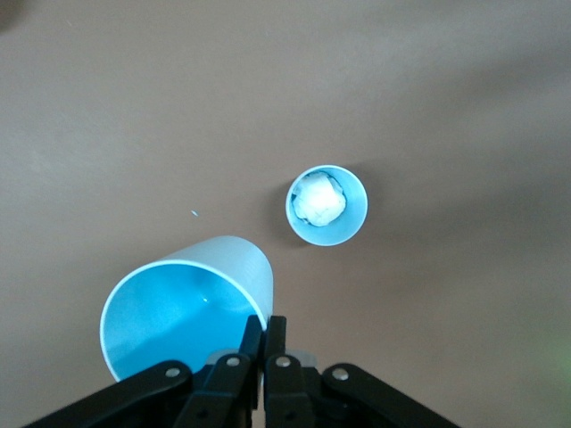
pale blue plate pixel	Not visible.
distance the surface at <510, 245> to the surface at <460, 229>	70 millimetres.
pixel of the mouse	Mouse not visible.
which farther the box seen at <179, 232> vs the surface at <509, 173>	No box in view.
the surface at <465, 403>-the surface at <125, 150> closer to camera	The surface at <125, 150>.
